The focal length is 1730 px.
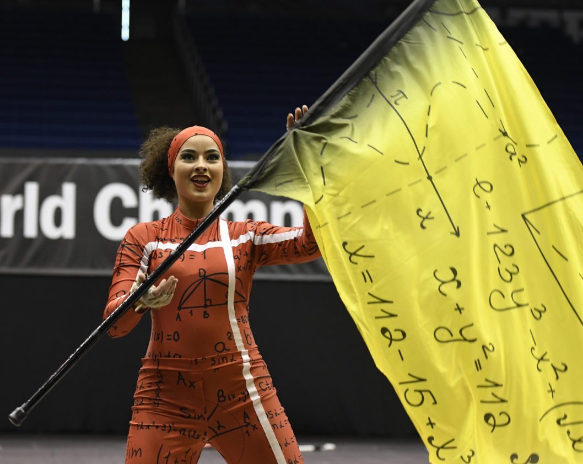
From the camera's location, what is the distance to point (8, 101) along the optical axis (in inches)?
955

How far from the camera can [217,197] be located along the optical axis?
278 inches

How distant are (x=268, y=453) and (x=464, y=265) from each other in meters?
0.93

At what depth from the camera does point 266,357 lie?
15.3 metres

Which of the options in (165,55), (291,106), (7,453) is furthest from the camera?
(165,55)

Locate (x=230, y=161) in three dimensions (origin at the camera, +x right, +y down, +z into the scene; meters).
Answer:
(-0.54, -0.62, 15.14)

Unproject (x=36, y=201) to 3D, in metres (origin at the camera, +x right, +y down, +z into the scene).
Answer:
(-2.16, -0.25, 14.60)

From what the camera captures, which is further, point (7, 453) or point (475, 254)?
point (7, 453)

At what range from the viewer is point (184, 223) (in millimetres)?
6016

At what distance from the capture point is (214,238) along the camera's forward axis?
587 centimetres

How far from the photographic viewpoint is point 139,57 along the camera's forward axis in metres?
30.1

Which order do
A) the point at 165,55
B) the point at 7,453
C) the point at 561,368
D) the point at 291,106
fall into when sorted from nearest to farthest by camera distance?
the point at 561,368
the point at 7,453
the point at 291,106
the point at 165,55

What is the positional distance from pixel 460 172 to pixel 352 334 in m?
10.1

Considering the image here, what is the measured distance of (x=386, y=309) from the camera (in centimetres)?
513

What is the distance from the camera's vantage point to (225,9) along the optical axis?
31.2m

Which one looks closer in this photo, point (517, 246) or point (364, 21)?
point (517, 246)

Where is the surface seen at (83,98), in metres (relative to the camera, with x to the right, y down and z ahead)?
(-3.03, -1.94, 25.16)

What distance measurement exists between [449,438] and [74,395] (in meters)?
10.6

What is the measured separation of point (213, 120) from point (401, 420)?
803 cm

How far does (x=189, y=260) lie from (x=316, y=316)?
9667 mm

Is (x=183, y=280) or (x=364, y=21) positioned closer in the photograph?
(x=183, y=280)

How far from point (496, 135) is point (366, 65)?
457mm

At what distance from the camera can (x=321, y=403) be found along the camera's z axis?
15.3 m
